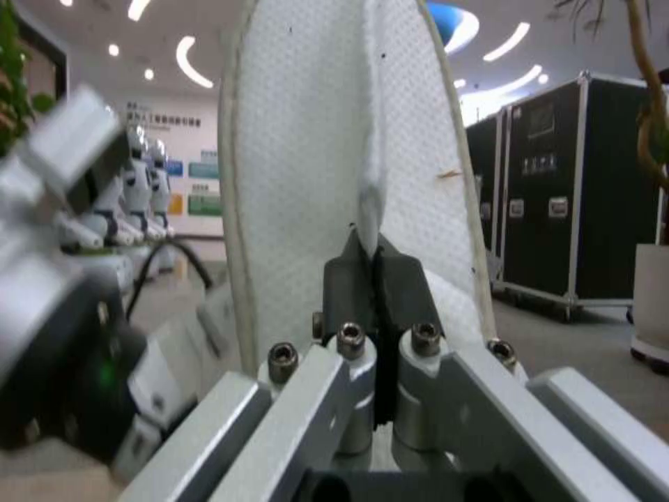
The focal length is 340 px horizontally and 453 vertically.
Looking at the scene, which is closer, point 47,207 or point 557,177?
point 47,207

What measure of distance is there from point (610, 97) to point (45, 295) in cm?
310.8

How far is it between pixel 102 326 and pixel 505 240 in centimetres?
320.8

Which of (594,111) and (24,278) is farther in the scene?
(594,111)

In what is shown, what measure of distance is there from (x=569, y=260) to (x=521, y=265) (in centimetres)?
42.9

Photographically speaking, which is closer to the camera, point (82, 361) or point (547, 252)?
point (82, 361)

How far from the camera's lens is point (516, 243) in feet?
9.209

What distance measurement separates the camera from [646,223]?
8.077 ft

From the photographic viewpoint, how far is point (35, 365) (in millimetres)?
118

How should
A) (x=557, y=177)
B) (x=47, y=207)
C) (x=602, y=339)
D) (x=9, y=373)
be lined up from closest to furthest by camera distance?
(x=9, y=373) < (x=47, y=207) < (x=602, y=339) < (x=557, y=177)

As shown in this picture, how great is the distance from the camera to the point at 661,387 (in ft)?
4.500

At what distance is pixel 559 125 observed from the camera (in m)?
2.443

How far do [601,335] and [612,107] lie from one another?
48.84 inches

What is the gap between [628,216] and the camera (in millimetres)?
2423

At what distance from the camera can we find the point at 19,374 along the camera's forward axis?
11.6 cm

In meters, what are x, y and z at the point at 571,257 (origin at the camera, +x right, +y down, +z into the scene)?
(1.686, 0.037, 2.348)

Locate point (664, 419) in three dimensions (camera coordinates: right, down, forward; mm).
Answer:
(1145, 441, 1148)

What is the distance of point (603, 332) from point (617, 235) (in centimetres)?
71.0

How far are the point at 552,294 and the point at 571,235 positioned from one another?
1.168ft

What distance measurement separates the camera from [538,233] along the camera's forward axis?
259.7 cm

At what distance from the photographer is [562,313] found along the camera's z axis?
97.31 inches

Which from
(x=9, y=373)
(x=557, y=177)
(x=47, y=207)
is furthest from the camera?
(x=557, y=177)

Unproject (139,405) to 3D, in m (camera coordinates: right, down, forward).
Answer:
(-0.080, 0.047, 0.134)
